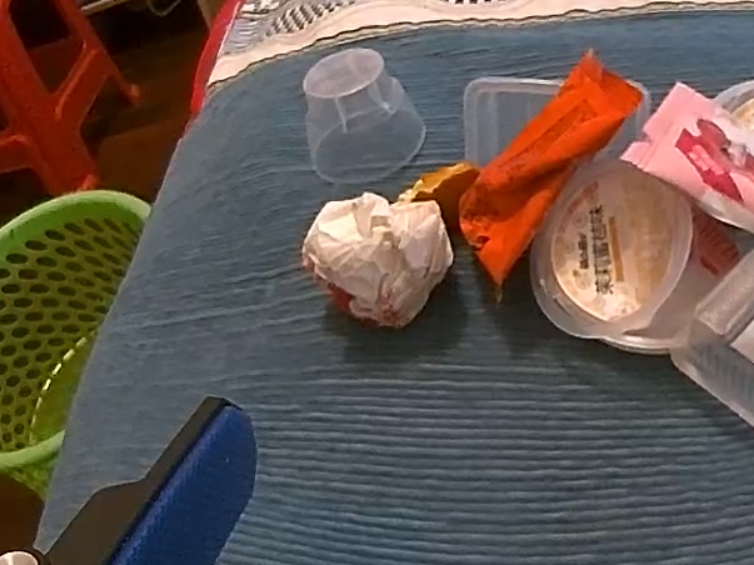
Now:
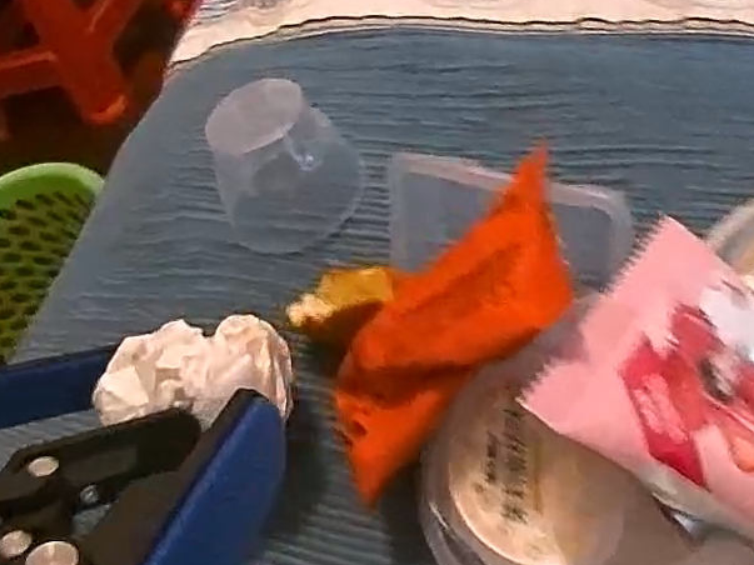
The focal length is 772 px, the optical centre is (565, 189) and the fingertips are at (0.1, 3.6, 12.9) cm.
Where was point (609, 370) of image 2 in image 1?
[667, 145]
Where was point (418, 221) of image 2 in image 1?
[486, 131]
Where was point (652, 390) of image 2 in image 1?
[698, 152]
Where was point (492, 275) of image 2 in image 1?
[573, 117]
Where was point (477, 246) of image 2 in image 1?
[555, 111]
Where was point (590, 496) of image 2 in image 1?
[658, 257]
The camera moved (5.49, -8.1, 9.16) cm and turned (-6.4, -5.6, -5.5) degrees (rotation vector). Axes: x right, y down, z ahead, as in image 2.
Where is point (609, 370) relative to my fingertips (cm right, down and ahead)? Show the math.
In image 1: (667, 145)
Lens distortion: small
Corrected for the turn = (667, 145) rotated by (6.4, 5.6, 5.5) degrees = (755, 70)
Disparity in y = 70 - 370 = -300 px
Pixels from centre = 70 - 189 = -119 px
Depth = (focal length * move down - pixels from centre * move ahead) / disparity = (772 * (-8.1) - (-119) * 9.16) / (-300) = (-6253.2 - (-1090.04)) / (-300) = -5163.16 / (-300) = 17.2 cm
Right of the camera = (x - centre x) * depth / focal length = (609 - 565) * 17.2 / 772 = 1.0 cm
Down from the camera = (y - centre y) * depth / focal length = (370 - 189) * 17.2 / 772 = 4.0 cm
Offset = (right, down, depth) - fingertips = (1.0, 4.0, 17.2) - (0.1, 3.6, 12.9) = (0.9, 0.4, 4.3) cm
Between the fingers? no
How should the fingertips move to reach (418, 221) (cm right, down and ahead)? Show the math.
In image 1: (486, 131)
Lens distortion: small
Corrected for the turn = (486, 131) rotated by (6.4, 5.6, 5.5) degrees = (571, 40)
Disparity in y = 40 - 221 = -181 px
Pixels from centre = 40 - 189 = -149 px
Depth = (focal length * move down - pixels from centre * move ahead) / disparity = (772 * (-8.1) - (-149) * 9.16) / (-181) = (-6253.2 - (-1364.84)) / (-181) = -4888.36 / (-181) = 27.0 cm
Right of the camera = (x - centre x) * depth / focal length = (418 - 565) * 27.0 / 772 = -5.1 cm
Down from the camera = (y - centre y) * depth / focal length = (221 - 189) * 27.0 / 772 = 1.1 cm
Offset = (right, down, depth) - fingertips = (-5.1, 1.1, 27.0) - (0.1, 3.6, 12.9) = (-5.2, -2.5, 14.1) cm
Between the fingers? no
